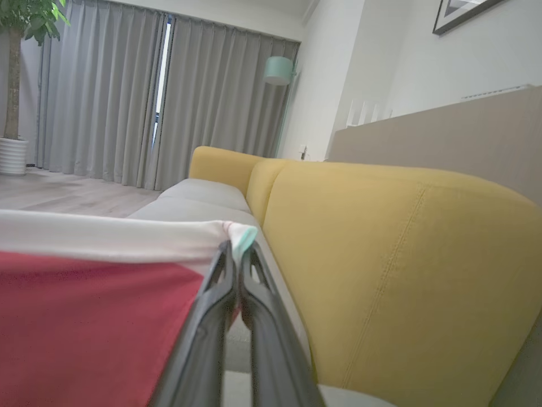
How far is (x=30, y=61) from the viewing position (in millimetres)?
2845

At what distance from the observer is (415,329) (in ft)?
1.43

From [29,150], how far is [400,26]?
3825 mm

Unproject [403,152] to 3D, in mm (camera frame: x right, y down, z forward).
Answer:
(444, -168, 1011)

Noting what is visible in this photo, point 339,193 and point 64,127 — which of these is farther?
point 64,127

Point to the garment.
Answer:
[14,316]

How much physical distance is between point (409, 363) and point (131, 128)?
3590 mm

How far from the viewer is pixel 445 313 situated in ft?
1.43

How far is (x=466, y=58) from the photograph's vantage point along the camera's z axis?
1.20m

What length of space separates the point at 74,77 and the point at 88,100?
291 millimetres

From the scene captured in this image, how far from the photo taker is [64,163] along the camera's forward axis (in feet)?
10.39

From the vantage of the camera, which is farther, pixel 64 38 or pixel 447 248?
pixel 64 38

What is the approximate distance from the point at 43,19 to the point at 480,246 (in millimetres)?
3452

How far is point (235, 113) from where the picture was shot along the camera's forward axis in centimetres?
343.0

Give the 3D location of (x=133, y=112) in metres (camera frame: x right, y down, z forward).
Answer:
(-1.643, -1.090, 3.232)

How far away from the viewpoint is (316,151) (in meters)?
1.93

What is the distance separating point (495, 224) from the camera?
43.3cm

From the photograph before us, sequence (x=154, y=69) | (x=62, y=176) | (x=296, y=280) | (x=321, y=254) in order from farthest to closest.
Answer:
(x=154, y=69)
(x=62, y=176)
(x=296, y=280)
(x=321, y=254)
